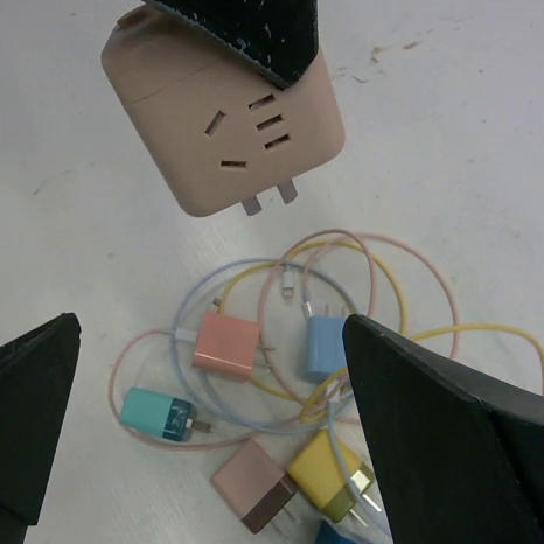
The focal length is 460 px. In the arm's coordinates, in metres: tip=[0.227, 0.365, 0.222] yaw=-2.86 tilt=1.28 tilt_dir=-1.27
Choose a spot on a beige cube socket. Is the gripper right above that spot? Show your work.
Beige cube socket: at (227, 136)
Where the gripper would land: (231, 405)
Offset right in the image ≈ 0.008 m
Offset up in the image ≈ 0.043 m
Image right, in the arm's axes = (cos(yaw), sin(yaw)) = (cos(-2.86), sin(-2.86)) = (-0.961, -0.278)
Image up, in the arm's axes = (-sin(yaw), cos(yaw)) = (0.278, -0.961)
Move = offset right × image right + offset up × image up = 0.008 × (-0.961, -0.278) + 0.043 × (0.278, -0.961) = (0.004, -0.044) m
Goal = tip + move = (0.227, 0.365) + (0.004, -0.044) = (0.231, 0.321) m
Length of the move = √(0.004² + (-0.044)²) = 0.044 m
Lined up (within 0.02 m)? 0.044 ≥ 0.02, so no
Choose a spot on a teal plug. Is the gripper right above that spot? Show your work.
Teal plug: at (162, 416)
Where the gripper would land: (231, 405)
Offset right in the image ≈ -0.044 m
Offset up in the image ≈ -0.011 m
Image right, in the arm's axes = (cos(yaw), sin(yaw)) = (cos(-2.86), sin(-2.86)) = (-0.961, -0.278)
Image up, in the arm's axes = (-sin(yaw), cos(yaw)) = (0.278, -0.961)
Move = offset right × image right + offset up × image up = -0.044 × (-0.961, -0.278) + (-0.011) × (0.278, -0.961) = (0.039, 0.023) m
Goal = tip + move = (0.227, 0.365) + (0.039, 0.023) = (0.266, 0.388) m
Length of the move = √(0.039² + 0.023²) = 0.045 m
Lined up (within 0.02 m)? 0.045 ≥ 0.02, so no
